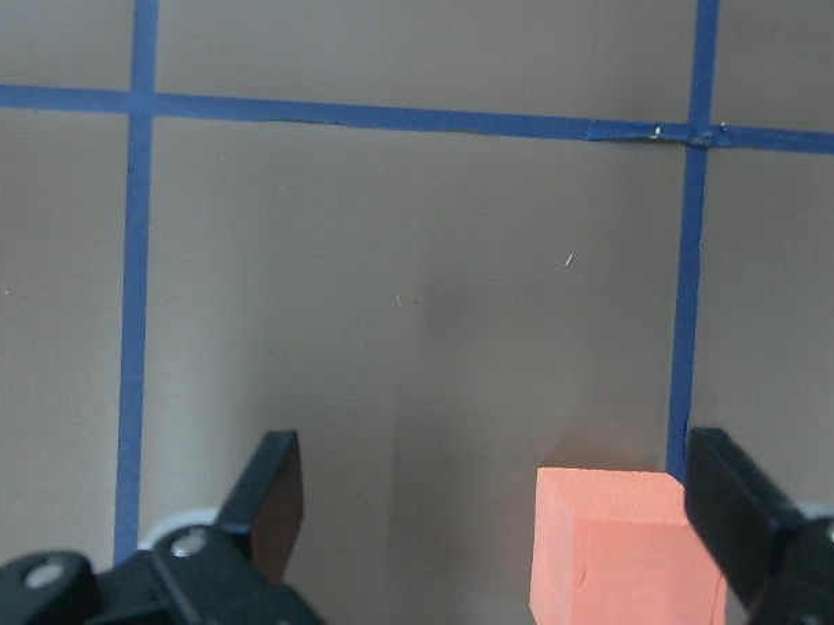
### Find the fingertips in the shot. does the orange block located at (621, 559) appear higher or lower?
Lower

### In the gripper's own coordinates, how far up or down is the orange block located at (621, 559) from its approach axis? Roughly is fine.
7 cm down

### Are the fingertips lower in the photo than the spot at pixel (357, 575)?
No

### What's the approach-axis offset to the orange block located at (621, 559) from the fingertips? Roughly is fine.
5 cm

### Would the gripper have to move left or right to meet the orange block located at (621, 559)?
Right

